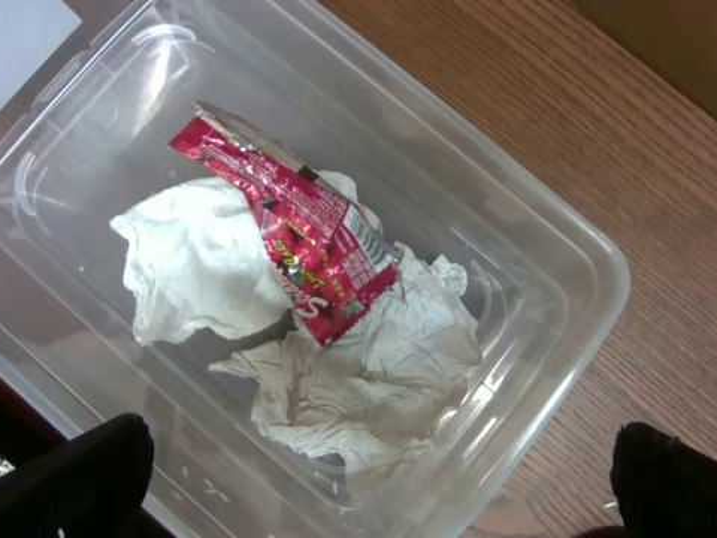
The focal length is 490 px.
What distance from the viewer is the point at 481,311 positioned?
0.277 m

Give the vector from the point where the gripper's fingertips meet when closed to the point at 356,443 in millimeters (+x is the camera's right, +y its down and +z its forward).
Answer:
(-5, 57, 159)

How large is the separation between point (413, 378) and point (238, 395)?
0.335 feet

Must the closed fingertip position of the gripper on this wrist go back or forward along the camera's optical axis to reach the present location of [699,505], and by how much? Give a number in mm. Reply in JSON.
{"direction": "back", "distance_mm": 27}

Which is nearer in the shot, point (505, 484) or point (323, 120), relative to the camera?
point (505, 484)

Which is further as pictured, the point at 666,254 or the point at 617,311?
the point at 666,254

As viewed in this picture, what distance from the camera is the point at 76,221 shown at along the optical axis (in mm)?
299

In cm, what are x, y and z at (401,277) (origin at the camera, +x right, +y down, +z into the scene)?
(2.3, 0.4, 26.2)

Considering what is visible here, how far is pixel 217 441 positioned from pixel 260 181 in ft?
0.495

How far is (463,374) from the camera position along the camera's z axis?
26.2 centimetres

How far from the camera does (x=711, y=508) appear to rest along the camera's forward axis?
66mm

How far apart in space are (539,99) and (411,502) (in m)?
0.252

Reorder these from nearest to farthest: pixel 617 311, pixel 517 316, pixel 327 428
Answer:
pixel 617 311
pixel 327 428
pixel 517 316

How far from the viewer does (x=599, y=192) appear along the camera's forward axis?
0.286m

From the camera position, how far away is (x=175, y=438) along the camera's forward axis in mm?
284

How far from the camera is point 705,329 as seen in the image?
0.273 meters

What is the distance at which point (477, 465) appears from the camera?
268mm

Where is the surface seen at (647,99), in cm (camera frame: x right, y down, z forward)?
(17.9, -10.5, 28.9)

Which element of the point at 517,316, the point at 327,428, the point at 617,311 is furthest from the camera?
the point at 517,316

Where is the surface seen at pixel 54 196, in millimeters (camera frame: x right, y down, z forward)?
(-183, -44, 301)

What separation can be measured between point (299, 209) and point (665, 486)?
20.6 centimetres

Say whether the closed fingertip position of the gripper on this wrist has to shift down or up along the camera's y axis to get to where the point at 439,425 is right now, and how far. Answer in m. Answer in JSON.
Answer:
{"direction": "down", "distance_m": 0.054}

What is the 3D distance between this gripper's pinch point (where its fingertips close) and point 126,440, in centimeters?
4.6

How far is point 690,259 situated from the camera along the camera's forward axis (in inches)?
10.94

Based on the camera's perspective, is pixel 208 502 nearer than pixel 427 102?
No

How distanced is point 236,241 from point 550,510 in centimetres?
23.2

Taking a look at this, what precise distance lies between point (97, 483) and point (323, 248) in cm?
17.9
